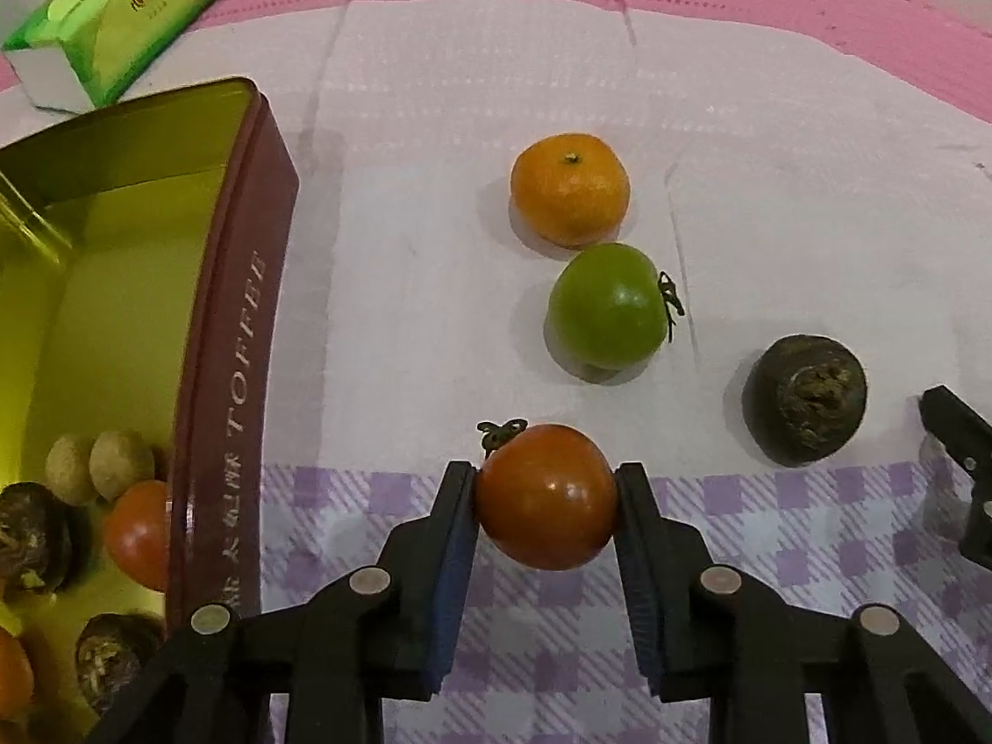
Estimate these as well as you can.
[request] Along the viewing direction, how far away is the open toffee tin? No need to be exact.
[reply] The open toffee tin sits about 6 inches away.
[request] I'm wondering whether the red tomato near (x=548, y=497) is less wide than 2 inches. Answer yes or no.
[reply] Yes.
[request] How far is the red tomato near (x=548, y=497) to the dark brown fruit near (x=807, y=398)? No need to be exact.
[reply] Straight line: 4 inches.
[request] Which is at a greater distance from the camera, the green tomato near (x=608, y=306) or the red tomato near (x=548, y=497)?
[reply] The green tomato lies farther out.
[request] Guess how far the dark brown fruit is from the lens. No need to be exact.
[reply] Roughly 6 inches.
